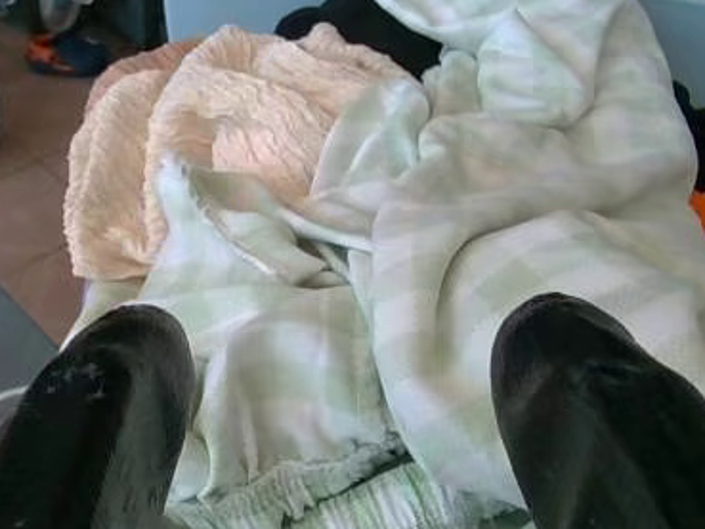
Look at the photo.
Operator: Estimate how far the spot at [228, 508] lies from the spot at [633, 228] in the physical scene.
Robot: I'd say 5.4 inches.
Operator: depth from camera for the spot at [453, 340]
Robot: 7.5 inches from the camera.
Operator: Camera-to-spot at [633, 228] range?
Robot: Roughly 8.9 inches from the viewpoint.
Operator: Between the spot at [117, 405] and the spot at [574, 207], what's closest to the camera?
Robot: The spot at [117, 405] is closest.
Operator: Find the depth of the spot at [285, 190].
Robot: Close to 11.1 inches.
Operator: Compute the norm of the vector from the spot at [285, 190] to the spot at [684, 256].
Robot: Approximately 5.2 inches.
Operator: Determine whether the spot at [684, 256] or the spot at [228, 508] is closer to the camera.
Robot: The spot at [228, 508] is closest.
